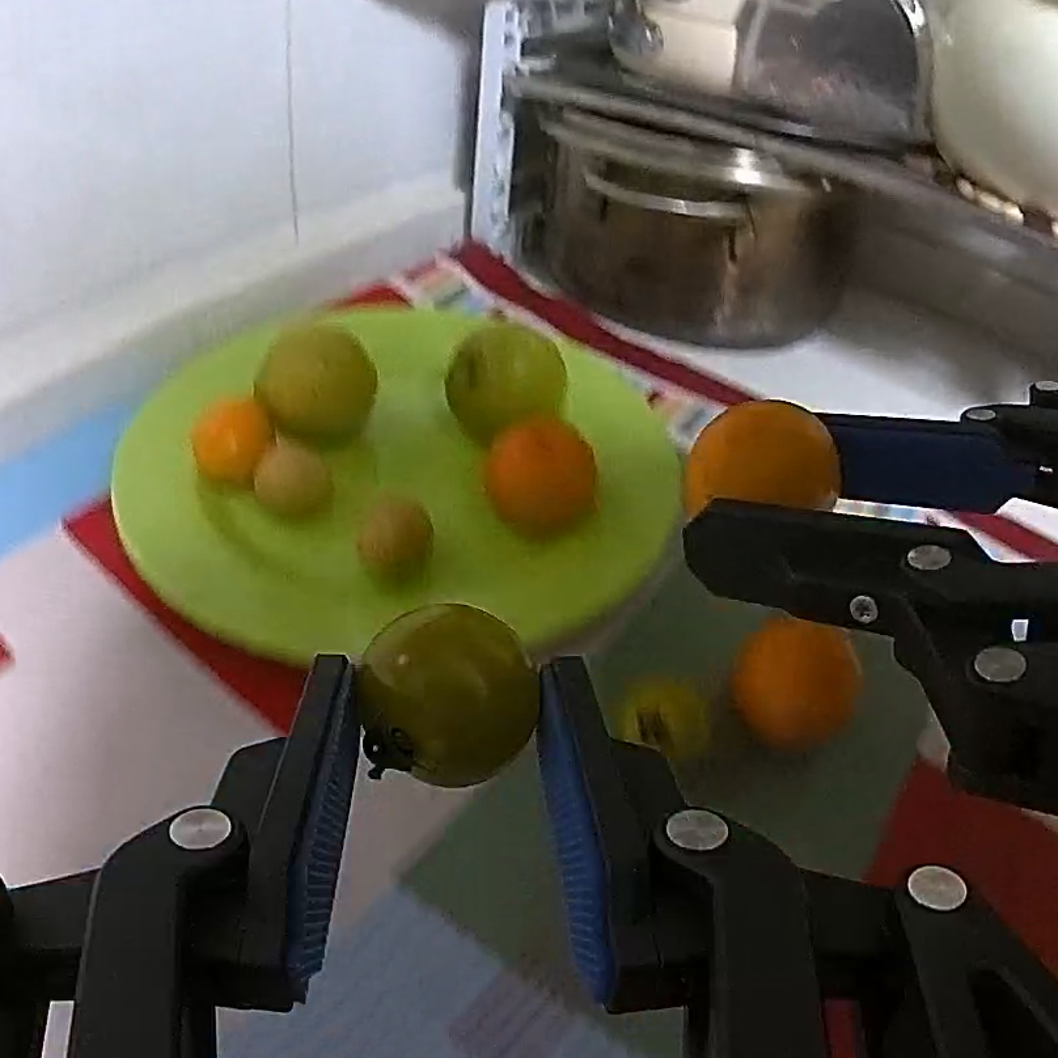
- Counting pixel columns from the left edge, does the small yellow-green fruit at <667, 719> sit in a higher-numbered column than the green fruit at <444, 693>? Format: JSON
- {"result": "yes"}
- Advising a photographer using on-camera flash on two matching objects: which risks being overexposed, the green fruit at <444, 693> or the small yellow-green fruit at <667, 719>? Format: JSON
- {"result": "the green fruit"}
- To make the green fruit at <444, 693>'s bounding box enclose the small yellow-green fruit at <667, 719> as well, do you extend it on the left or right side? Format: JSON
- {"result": "right"}
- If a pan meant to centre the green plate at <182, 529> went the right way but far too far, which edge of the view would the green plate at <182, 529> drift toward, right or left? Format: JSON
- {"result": "right"}
